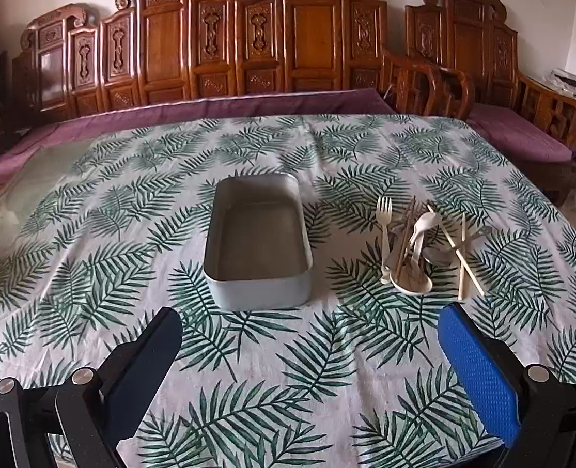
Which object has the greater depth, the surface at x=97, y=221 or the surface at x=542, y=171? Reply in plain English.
Between the surface at x=542, y=171 and the surface at x=97, y=221, the one that lies farther from the camera is the surface at x=542, y=171.
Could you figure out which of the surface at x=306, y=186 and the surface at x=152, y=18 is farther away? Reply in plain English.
When the surface at x=306, y=186 and the surface at x=152, y=18 are compared by camera distance, the farther is the surface at x=152, y=18.
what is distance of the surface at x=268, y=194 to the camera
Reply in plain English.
The image puts the surface at x=268, y=194 at a depth of 19.8 inches.
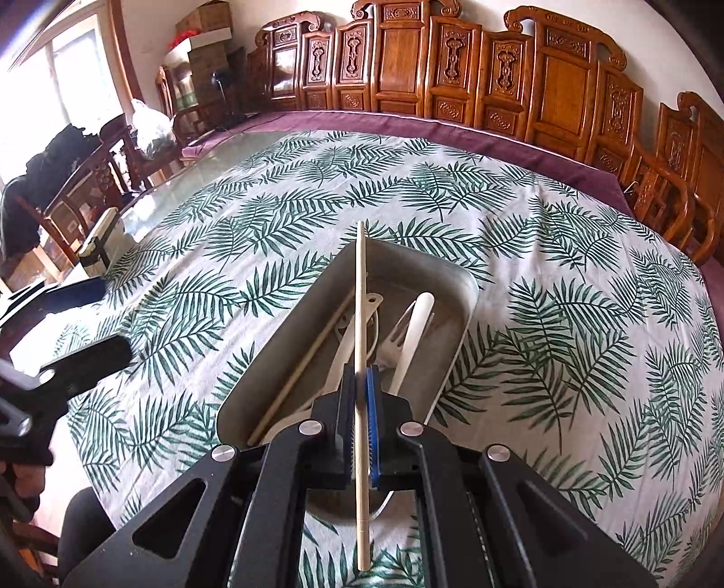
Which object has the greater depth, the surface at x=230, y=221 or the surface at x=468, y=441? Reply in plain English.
Between the surface at x=468, y=441 and the surface at x=230, y=221, the one that lies farther from the camera is the surface at x=230, y=221.
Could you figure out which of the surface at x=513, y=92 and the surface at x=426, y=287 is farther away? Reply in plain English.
When the surface at x=513, y=92 and the surface at x=426, y=287 are compared by camera distance, the farther is the surface at x=513, y=92.
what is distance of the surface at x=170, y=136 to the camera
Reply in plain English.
The image puts the surface at x=170, y=136 at a depth of 45.8 inches.
